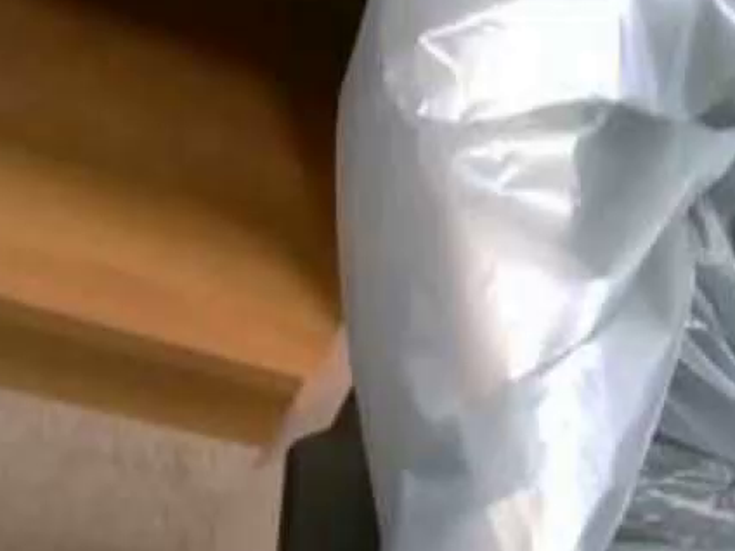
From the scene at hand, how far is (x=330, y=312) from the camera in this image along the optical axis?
499 millimetres

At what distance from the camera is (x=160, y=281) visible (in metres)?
0.452

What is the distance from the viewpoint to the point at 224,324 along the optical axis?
18.02 inches

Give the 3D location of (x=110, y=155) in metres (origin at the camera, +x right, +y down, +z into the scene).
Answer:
(-0.147, -0.051, 0.483)

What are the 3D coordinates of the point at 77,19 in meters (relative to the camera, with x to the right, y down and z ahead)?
(-0.180, -0.118, 0.529)

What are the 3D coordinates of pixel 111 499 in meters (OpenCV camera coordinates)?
(-0.138, 0.091, 0.443)

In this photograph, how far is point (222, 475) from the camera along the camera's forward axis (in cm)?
48.3

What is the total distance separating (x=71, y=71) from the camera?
1.651ft

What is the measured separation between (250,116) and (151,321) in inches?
6.21

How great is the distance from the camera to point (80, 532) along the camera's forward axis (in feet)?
1.398

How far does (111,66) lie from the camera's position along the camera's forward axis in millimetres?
522

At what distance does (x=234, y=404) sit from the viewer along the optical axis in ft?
1.566

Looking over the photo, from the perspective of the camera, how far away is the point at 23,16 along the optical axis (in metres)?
0.509
